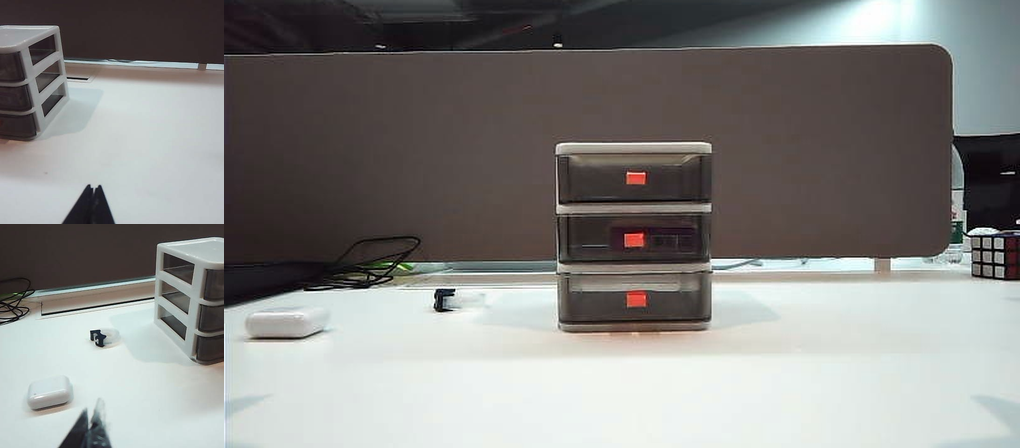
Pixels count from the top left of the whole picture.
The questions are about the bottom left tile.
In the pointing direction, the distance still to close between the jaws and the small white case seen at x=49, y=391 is 15.9 cm.
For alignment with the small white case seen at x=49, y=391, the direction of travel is left.
